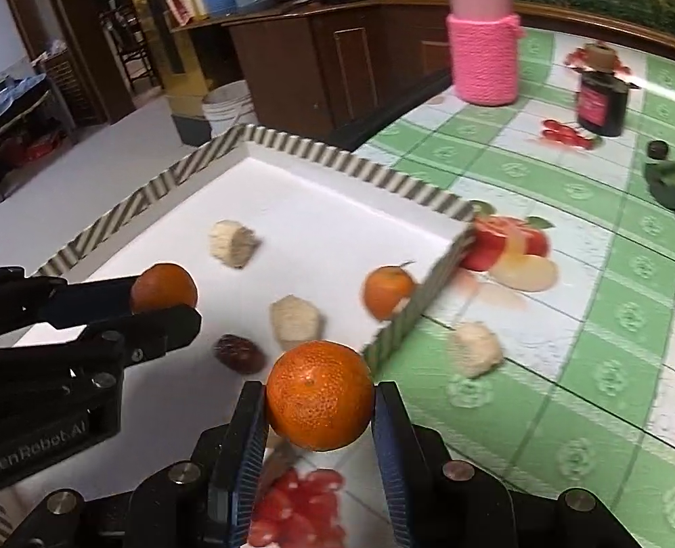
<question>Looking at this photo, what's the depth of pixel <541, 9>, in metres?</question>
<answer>Pixel <541, 9> sits about 0.869 m away.</answer>
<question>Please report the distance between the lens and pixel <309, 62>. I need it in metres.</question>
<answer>The depth is 1.325 m.</answer>
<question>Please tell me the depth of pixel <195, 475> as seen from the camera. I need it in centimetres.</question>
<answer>Somewhere near 7.2 cm.</answer>
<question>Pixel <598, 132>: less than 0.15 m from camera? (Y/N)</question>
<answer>N</answer>
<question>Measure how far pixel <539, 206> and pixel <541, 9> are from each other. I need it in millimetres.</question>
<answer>Around 979 mm, point to point.</answer>
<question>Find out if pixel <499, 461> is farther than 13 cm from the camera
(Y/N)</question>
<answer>Y</answer>
